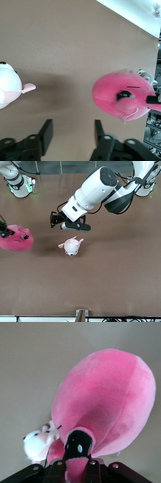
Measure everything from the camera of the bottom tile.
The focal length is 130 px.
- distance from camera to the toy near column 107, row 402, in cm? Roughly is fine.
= 15
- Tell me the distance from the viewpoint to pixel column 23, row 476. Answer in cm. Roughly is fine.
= 10
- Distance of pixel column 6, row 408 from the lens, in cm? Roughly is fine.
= 61
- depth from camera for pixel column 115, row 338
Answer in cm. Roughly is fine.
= 43
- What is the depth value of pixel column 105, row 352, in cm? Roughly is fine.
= 19
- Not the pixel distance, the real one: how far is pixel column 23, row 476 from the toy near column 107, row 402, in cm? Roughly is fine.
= 11
